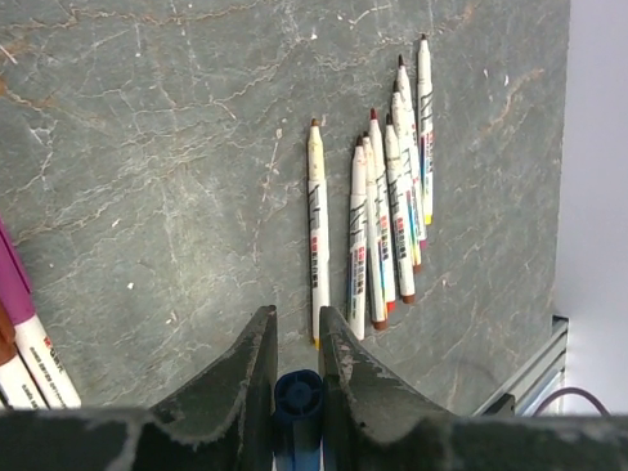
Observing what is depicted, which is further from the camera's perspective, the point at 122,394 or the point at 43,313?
the point at 122,394

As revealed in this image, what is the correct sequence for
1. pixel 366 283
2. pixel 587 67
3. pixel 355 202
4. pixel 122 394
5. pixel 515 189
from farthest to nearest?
pixel 587 67 → pixel 515 189 → pixel 366 283 → pixel 355 202 → pixel 122 394

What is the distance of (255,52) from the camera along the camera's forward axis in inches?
9.73

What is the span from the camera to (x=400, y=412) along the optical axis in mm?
73

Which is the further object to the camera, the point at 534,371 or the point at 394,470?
the point at 534,371

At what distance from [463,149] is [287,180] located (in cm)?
21.0

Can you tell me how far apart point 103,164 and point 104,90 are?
1.11 inches

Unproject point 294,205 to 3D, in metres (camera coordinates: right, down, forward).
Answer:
(-0.011, -0.016, 0.277)

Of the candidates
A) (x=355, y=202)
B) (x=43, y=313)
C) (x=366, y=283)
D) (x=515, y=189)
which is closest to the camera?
(x=43, y=313)

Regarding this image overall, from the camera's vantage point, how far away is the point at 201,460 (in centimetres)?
4.4

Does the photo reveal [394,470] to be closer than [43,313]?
Yes

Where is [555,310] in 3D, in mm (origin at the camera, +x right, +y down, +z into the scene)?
(346, 108, 719)

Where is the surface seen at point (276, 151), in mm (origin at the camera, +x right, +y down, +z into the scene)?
(-20, -44, 263)

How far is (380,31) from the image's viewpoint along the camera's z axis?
32.1 centimetres

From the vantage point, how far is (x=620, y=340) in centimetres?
67.6

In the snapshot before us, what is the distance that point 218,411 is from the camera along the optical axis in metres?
0.074

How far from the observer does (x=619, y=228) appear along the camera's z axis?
0.644 metres

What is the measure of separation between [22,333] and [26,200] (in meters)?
0.047

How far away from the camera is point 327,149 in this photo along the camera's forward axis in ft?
0.964

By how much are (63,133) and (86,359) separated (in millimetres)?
88

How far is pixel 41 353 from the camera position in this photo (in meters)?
0.173

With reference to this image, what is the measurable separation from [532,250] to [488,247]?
126 millimetres

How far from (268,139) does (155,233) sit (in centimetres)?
7.9
